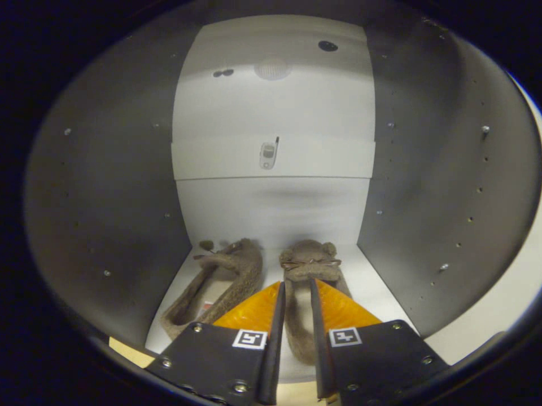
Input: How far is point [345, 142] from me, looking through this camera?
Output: 0.263 m
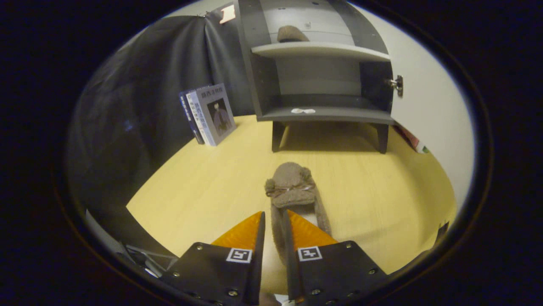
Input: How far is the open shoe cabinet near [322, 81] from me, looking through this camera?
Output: 0.445 m
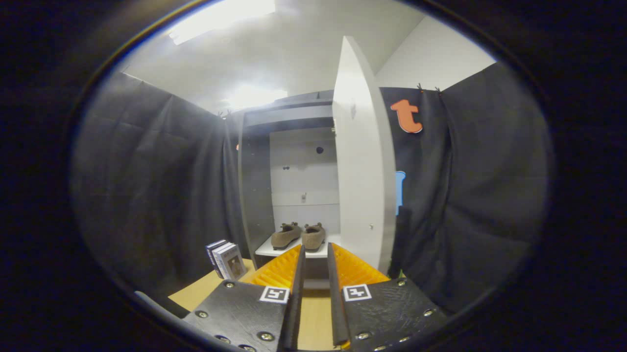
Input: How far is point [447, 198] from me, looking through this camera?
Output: 0.709 m
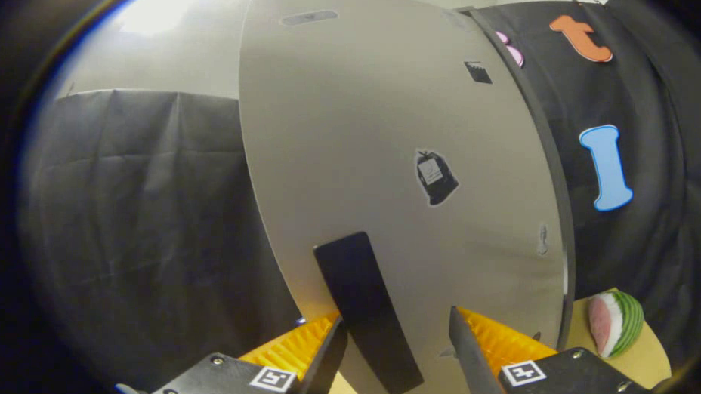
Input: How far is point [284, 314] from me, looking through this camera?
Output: 0.853 m
